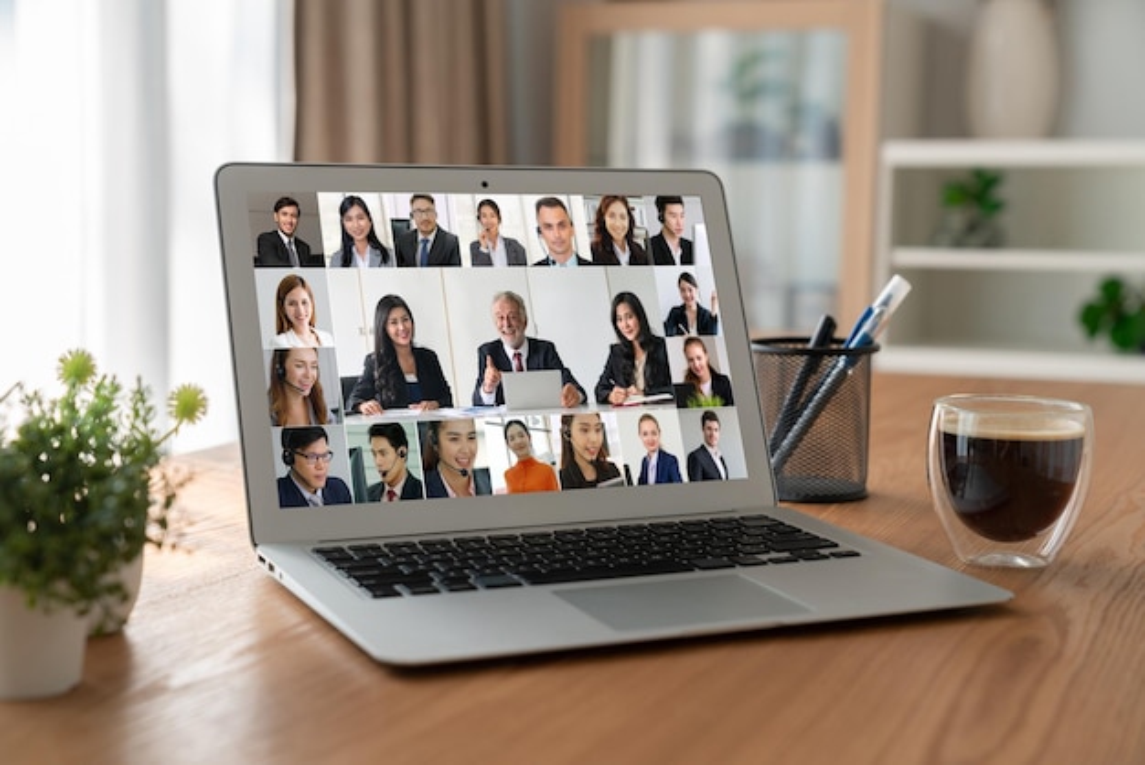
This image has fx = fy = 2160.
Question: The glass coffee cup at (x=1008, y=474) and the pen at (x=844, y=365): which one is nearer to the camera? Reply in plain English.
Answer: Of the two, the glass coffee cup at (x=1008, y=474) and the pen at (x=844, y=365), the one nearest the camera is the glass coffee cup.

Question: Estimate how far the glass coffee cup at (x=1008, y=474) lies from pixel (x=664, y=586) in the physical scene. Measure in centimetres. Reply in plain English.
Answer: The 3D distance between pixel (x=664, y=586) and the glass coffee cup at (x=1008, y=474) comes to 20.4 cm.

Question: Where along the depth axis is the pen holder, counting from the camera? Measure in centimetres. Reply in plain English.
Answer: In camera coordinates, the pen holder has a depth of 127.9 cm.

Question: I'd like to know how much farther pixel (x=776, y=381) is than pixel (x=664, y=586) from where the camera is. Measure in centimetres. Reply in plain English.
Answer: The depth gap between pixel (x=664, y=586) and the farther pixel (x=776, y=381) is 27.2 cm.

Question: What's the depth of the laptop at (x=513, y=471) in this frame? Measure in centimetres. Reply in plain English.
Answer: The laptop at (x=513, y=471) appears at a camera distance of 114.8 cm.

